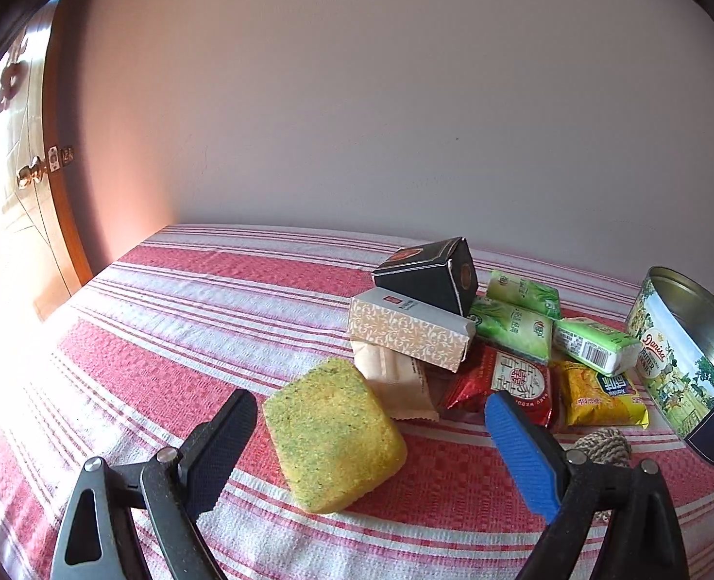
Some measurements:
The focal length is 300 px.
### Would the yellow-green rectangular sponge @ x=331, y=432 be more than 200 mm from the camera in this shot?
no

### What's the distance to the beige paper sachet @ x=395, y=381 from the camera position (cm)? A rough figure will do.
Approximately 16 cm.

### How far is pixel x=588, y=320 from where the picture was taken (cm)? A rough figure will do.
About 20 cm from the camera.

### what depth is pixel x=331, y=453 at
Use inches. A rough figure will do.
Pixel x=331, y=453 sits about 4 in away.

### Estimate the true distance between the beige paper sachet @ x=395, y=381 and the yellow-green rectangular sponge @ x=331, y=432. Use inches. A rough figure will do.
Around 2 in, point to point.

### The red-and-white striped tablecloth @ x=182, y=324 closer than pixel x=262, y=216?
yes

